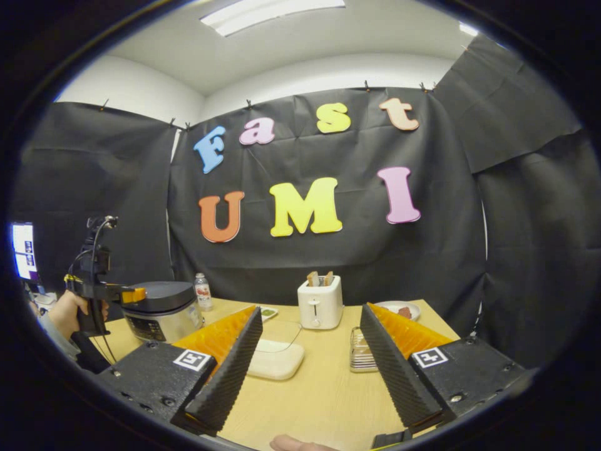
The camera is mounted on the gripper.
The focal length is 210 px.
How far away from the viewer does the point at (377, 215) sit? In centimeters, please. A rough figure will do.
roughly 89 centimeters
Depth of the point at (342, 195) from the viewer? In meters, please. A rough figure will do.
roughly 0.95 meters
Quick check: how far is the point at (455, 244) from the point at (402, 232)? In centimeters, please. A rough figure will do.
roughly 30 centimeters
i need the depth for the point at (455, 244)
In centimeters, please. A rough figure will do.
roughly 76 centimeters
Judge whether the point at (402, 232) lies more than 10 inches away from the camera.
yes
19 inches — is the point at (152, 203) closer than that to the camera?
no
